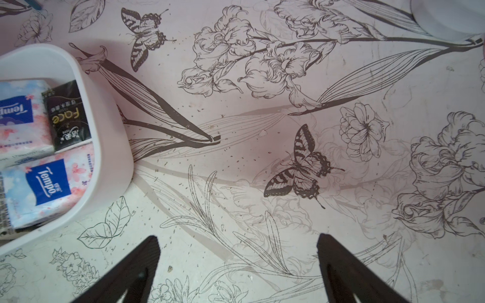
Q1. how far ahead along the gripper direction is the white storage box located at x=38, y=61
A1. 122 millimeters or so.

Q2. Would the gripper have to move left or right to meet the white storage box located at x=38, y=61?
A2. My answer: left.

